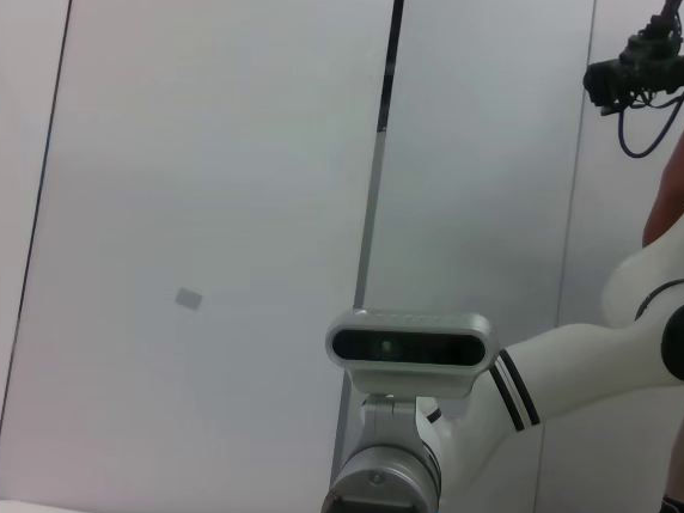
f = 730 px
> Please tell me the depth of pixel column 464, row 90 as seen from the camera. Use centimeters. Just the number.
146.5
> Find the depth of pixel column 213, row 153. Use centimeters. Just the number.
88.5
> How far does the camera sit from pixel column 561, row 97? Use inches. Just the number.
57.9
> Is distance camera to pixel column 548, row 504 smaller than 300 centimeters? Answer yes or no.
yes
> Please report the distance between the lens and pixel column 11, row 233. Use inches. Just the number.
31.8
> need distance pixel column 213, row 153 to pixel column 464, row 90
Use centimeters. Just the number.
73.4
